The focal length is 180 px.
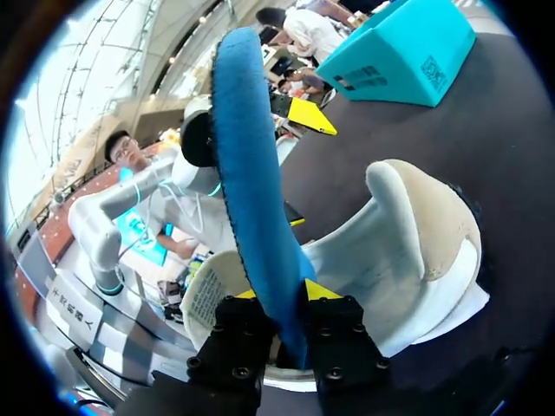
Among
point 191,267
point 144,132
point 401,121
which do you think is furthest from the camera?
point 144,132

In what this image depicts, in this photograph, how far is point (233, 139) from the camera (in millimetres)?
48

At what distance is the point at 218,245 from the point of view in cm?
86.6

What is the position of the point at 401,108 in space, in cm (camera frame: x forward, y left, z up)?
(23.6, -19.6, 18.3)

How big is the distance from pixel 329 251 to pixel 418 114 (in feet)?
0.831

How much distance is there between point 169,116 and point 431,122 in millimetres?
6985

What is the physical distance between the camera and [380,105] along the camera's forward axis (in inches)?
11.92

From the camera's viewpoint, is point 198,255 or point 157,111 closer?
point 198,255

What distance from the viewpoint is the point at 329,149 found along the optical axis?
423 mm

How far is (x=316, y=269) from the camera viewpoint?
13.7cm

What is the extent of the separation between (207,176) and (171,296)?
2.199 meters

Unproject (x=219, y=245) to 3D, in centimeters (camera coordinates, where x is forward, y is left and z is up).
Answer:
(86.8, 35.4, -16.4)

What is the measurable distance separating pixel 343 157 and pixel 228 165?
33.2 cm

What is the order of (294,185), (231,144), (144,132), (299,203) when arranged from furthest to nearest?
(144,132) > (294,185) > (299,203) > (231,144)

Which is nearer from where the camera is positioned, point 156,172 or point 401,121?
point 401,121

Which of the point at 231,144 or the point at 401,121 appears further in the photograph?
the point at 401,121

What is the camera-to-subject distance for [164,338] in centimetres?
45.3

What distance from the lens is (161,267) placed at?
1.829 metres

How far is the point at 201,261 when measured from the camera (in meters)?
1.939

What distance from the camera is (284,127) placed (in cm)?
231.3

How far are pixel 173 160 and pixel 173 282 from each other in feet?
6.192

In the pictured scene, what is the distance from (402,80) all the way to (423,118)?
2.56 inches

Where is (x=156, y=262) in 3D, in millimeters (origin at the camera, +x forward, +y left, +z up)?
(1542, 1442, -529)
